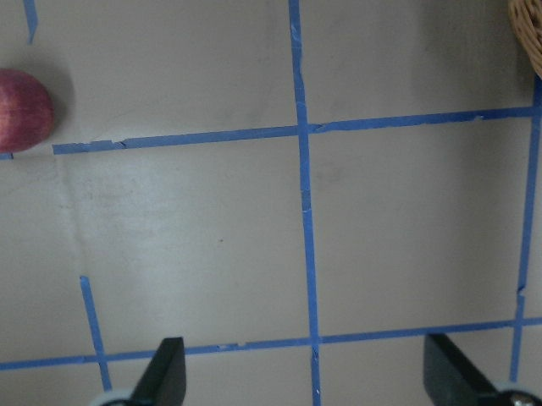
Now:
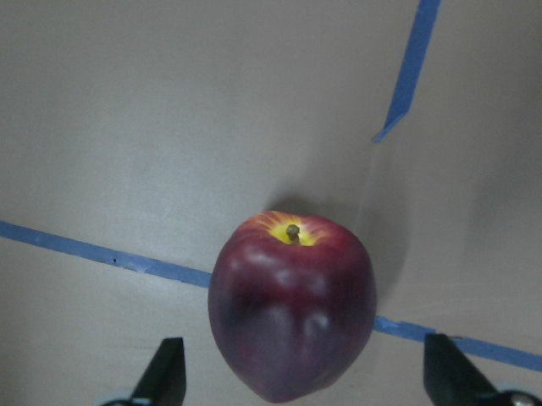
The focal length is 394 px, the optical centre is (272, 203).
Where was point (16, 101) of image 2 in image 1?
out of view
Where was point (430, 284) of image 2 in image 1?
[143, 159]
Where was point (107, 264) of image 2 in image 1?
out of view
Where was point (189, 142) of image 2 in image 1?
out of view
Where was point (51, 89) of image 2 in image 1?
out of view
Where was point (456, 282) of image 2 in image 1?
[155, 153]
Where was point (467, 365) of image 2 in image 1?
on the gripper
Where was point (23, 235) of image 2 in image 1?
out of view
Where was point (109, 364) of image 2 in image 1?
out of view
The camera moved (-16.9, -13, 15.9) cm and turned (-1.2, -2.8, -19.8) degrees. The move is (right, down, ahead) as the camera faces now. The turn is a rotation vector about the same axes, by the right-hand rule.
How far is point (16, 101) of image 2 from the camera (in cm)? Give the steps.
In image 1: out of view, so can't triangulate
Estimated depth: about 22.2 cm
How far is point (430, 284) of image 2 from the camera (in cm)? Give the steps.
In image 1: (143, 159)
Lens distortion: small
With the camera's turn undone = (143, 159) rotated by (1.2, 2.8, 19.8) degrees = (187, 114)
Parallax in x = 187 - 430 = -243 px
Pixels from centre = 187 - 272 = -85 px
Depth = (focal length * move right - pixels from centre * move ahead) / parallax = (394 * (-16.9) - (-85) * 15.9) / (-243) = (-6658.6 - (-1351.5)) / (-243) = -5307.1 / (-243) = 21.8 cm
